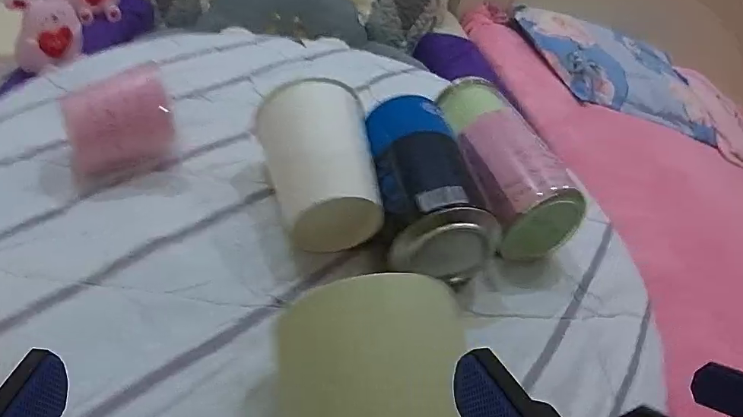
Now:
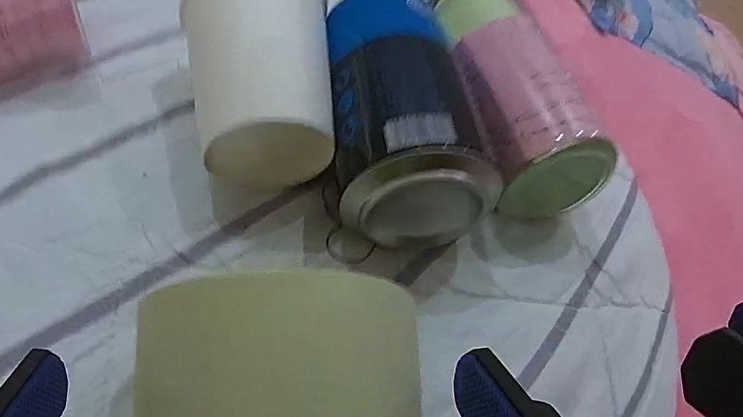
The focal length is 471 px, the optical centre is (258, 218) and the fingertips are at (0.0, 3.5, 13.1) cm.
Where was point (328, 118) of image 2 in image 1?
[378, 194]
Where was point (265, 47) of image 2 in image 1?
[328, 146]
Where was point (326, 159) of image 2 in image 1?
[379, 224]
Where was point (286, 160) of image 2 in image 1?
[351, 226]
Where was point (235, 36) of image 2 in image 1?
[305, 138]
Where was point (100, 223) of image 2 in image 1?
[210, 279]
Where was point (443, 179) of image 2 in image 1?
[460, 228]
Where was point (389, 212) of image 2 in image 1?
[425, 257]
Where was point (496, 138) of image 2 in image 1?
[493, 199]
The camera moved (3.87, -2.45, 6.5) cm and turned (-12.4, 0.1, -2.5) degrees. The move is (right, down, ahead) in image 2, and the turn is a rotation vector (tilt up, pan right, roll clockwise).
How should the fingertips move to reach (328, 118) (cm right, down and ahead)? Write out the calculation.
Same point in image 1: (378, 194)
Lens distortion: small
Without the rotation = (378, 194) rotated by (12.4, -0.1, 2.5) degrees = (384, 95)
Shift in x = 384 - 328 = 56 px
Pixels from centre = 384 - 258 = 126 px
Depth = (focal length * move right - pixels from centre * move ahead) / shift = (471 * 3.87 - 126 * 6.5) / 56 = (1822.77 - 819) / 56 = 1003.77 / 56 = 17.9 cm
Right of the camera ~ 2.8 cm
Down from the camera ~ -3.9 cm
Offset = (right, down, depth) - fingertips = (2.8, -3.9, 17.9) - (0.0, 3.5, 13.1) = (2.8, -7.4, 4.8) cm
If I closed now, would that point be between the fingertips? no
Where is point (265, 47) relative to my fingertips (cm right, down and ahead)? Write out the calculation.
Same point in image 1: (328, 146)
Lens distortion: small
Without the rotation = (328, 146) rotated by (12.4, -0.1, 2.5) degrees = (337, 40)
Shift in x = 337 - 265 = 72 px
Pixels from centre = 337 - 258 = 79 px
Depth = (focal length * move right - pixels from centre * move ahead) / shift = (471 * 3.87 - 79 * 6.5) / 72 = (1822.77 - 513.5) / 72 = 1309.27 / 72 = 18.2 cm
Right of the camera ~ 0.3 cm
Down from the camera ~ -6.9 cm
Offset = (right, down, depth) - fingertips = (0.3, -6.9, 18.2) - (0.0, 3.5, 13.1) = (0.3, -10.4, 5.1) cm
If I closed now, would that point be between the fingertips? no
